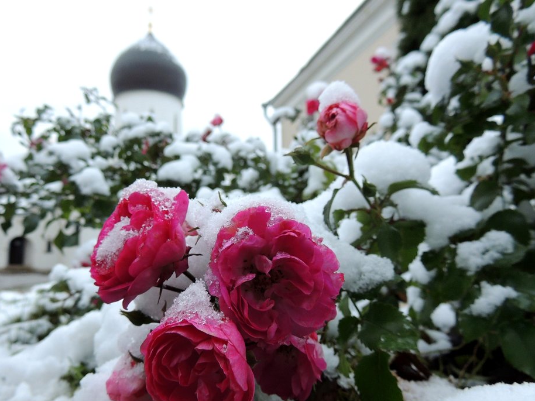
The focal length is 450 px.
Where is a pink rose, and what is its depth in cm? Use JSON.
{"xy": [273, 276], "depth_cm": 24.2}
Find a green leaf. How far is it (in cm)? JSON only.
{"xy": [379, 388], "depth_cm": 25.9}
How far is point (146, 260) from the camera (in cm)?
24.1
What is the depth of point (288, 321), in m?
0.24
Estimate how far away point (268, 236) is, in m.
0.24
